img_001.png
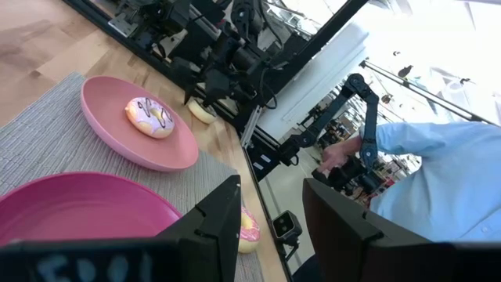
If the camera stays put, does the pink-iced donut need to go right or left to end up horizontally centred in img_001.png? right
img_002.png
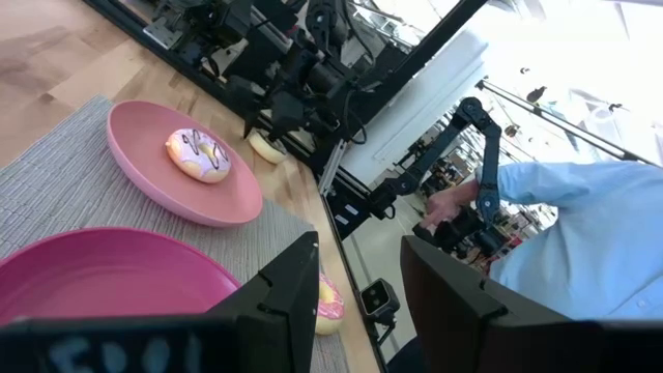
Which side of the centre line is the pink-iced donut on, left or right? left
